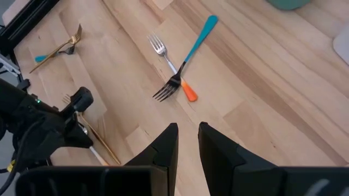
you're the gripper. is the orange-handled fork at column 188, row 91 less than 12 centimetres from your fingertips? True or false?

false

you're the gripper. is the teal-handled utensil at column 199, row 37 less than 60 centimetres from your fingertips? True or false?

true

